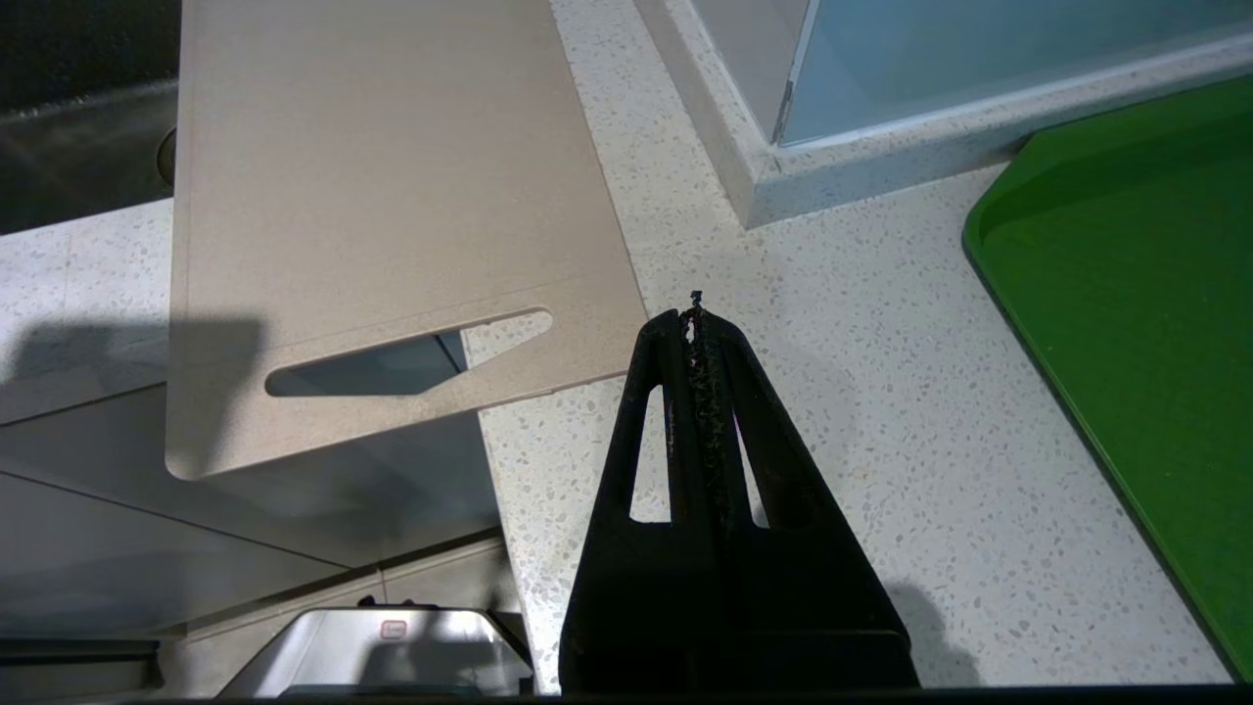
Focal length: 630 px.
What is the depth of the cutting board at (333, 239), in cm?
35.0
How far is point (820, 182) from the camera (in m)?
0.34
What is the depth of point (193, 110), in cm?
39.0
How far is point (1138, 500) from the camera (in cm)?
28.1
